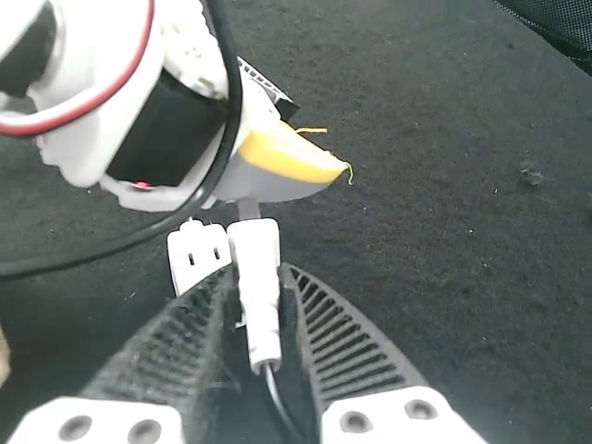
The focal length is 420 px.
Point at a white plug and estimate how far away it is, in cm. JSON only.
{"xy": [253, 238], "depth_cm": 12.9}
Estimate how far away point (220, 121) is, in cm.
10.8
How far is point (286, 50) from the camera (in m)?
0.317
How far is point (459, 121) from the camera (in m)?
0.310
